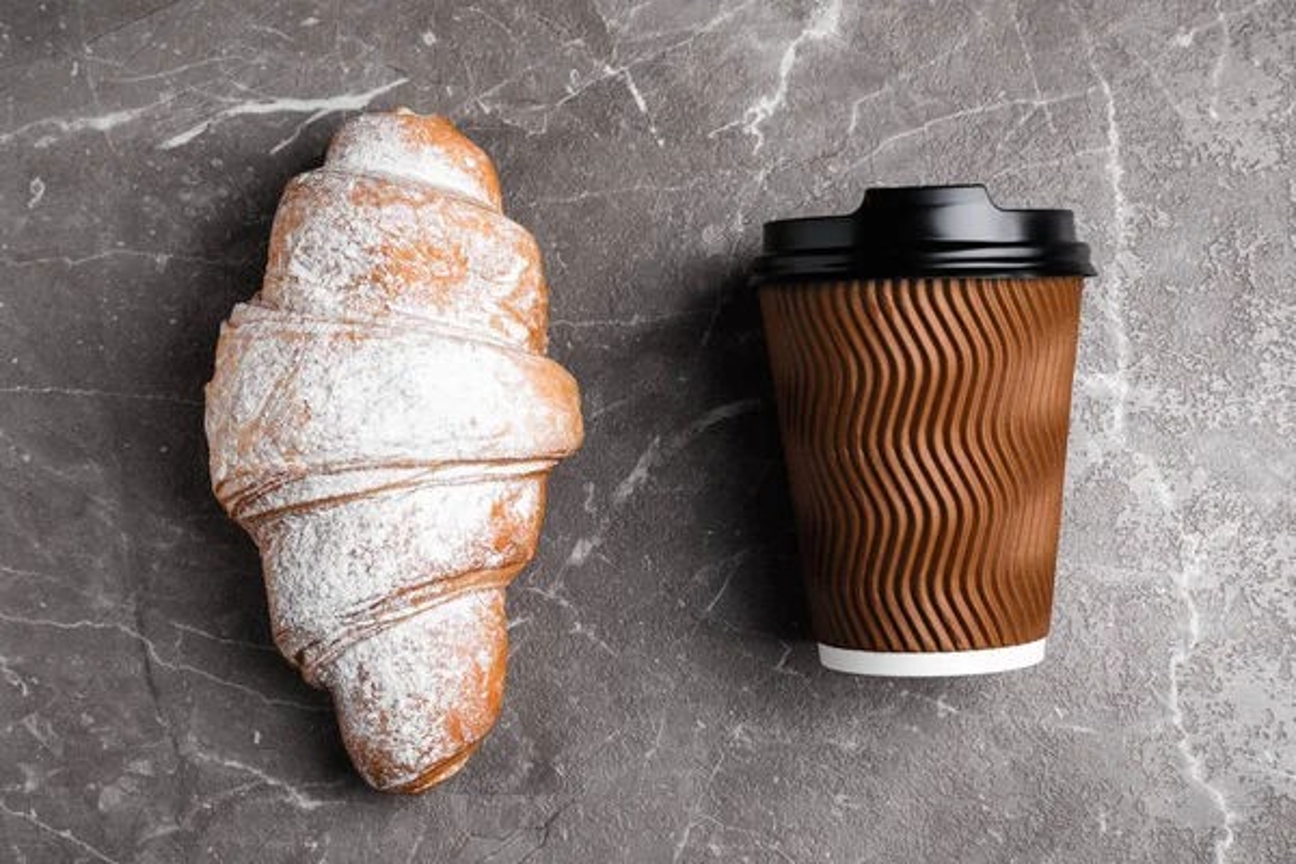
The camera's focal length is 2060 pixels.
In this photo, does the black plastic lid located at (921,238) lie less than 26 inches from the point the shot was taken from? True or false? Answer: True.
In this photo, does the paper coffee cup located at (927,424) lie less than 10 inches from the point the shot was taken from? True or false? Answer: False.
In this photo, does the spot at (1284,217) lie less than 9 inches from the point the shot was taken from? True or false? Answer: False.
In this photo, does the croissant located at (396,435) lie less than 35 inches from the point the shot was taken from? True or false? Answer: True.
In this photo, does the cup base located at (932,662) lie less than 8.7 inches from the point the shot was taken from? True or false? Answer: False.
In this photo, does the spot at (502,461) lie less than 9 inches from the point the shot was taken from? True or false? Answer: False.
